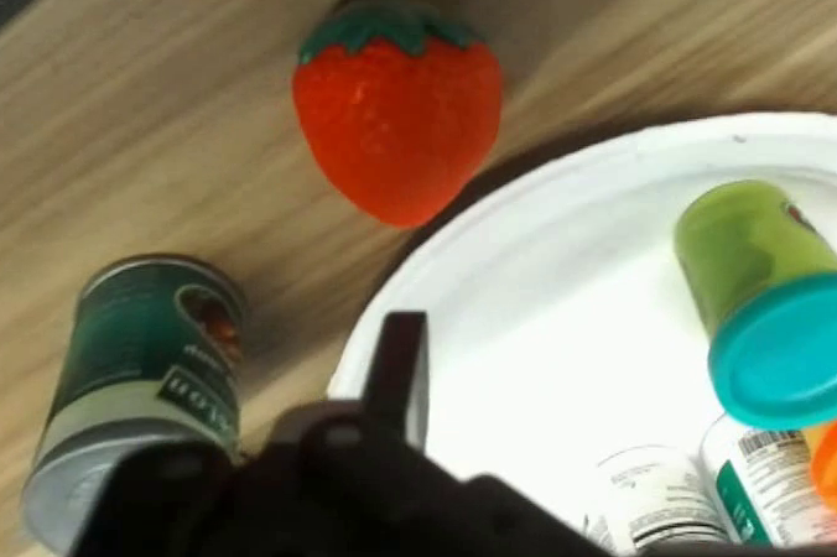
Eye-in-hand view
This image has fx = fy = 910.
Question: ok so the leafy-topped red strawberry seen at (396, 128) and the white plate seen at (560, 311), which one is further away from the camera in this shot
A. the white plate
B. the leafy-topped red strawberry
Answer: A

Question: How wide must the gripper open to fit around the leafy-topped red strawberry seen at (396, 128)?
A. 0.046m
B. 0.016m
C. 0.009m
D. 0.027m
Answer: A

